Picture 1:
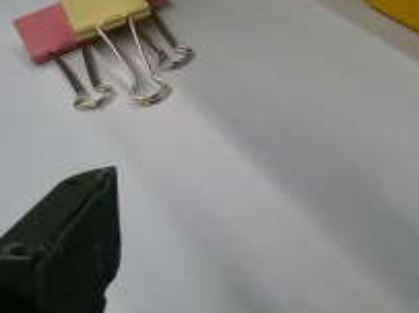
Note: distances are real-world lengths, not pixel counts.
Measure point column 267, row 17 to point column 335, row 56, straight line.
Approximately 51 millimetres.
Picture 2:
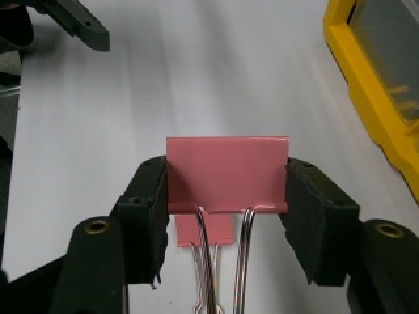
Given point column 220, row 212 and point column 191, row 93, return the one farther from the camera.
Point column 191, row 93.
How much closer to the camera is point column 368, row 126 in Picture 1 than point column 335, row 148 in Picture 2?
40 millimetres.
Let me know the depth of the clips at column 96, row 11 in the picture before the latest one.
Approximately 240 millimetres.
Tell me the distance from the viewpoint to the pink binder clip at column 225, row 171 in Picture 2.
Approximately 96 millimetres.
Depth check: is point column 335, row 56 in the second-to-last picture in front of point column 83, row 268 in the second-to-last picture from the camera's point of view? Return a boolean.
False
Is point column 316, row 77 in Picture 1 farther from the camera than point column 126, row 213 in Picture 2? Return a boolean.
True
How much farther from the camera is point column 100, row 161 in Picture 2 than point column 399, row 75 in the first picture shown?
37 millimetres.
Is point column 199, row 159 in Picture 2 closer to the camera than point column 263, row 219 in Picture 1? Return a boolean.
True
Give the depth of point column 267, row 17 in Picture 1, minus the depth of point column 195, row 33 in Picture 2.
-51 millimetres.
